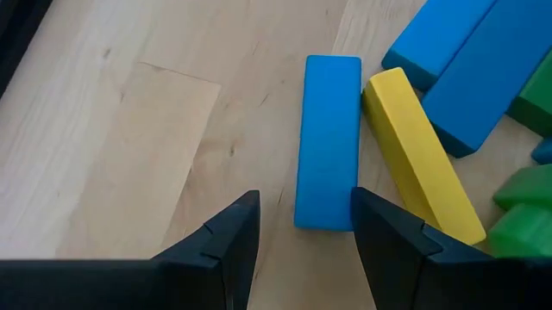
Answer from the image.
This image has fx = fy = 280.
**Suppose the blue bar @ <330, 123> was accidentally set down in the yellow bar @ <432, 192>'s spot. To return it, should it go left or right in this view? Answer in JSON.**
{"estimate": "left"}

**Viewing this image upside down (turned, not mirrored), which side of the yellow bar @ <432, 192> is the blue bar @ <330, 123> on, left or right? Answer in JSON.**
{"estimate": "right"}

